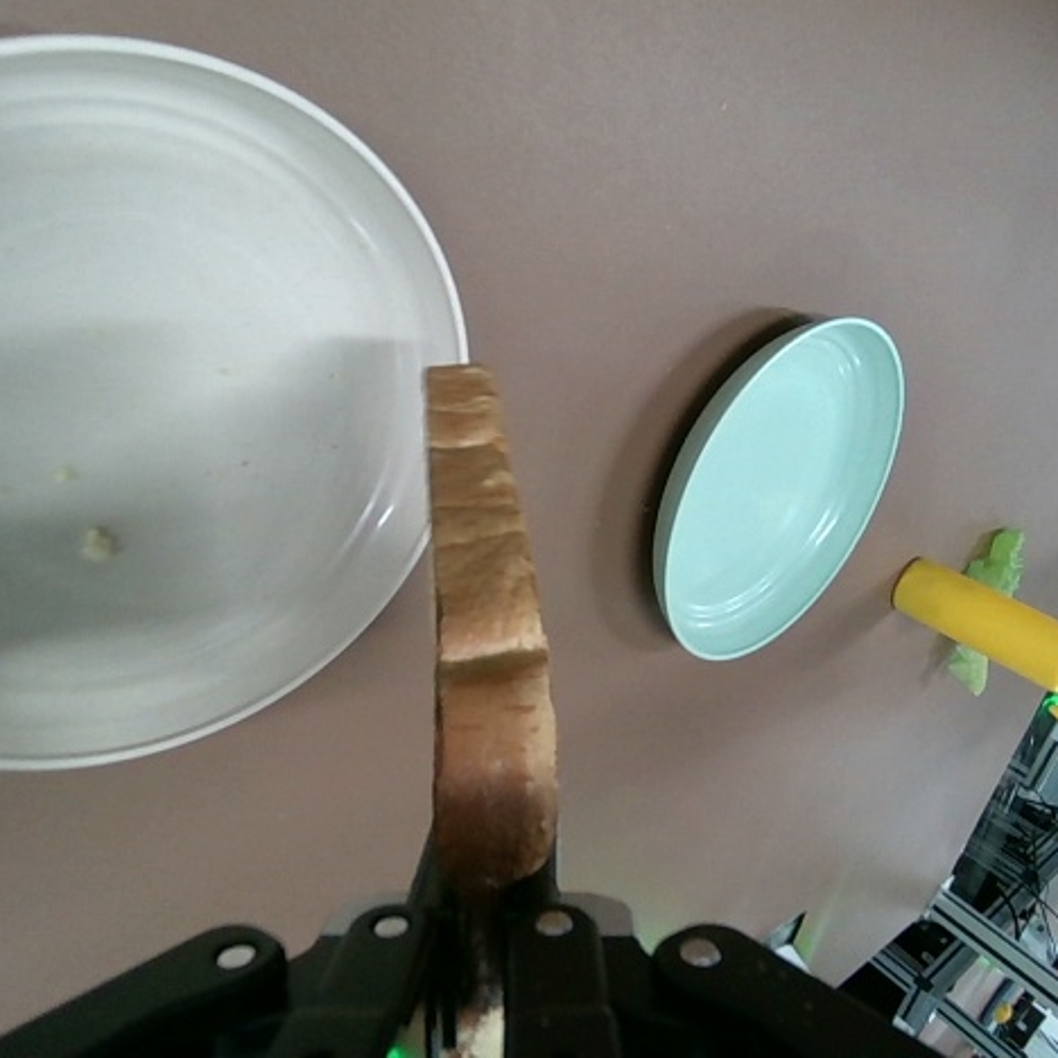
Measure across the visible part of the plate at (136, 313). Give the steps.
Physical span ≈ 19.8 cm
Opposite edges: (141, 44), (141, 753)
Span in the image = 753 - 44 = 709 px
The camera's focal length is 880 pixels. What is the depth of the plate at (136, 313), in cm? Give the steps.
Distance from the camera = focal length · physical span / span in the image = 880 · 19.8 / 709 = 24.6 cm
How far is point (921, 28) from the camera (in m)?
0.417
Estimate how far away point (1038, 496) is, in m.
0.867
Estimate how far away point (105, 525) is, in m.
0.256
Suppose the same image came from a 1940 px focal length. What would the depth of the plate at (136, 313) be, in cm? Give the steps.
Distance from the camera = focal length · physical span / span in the image = 1940 · 19.8 / 709 = 54.2 cm
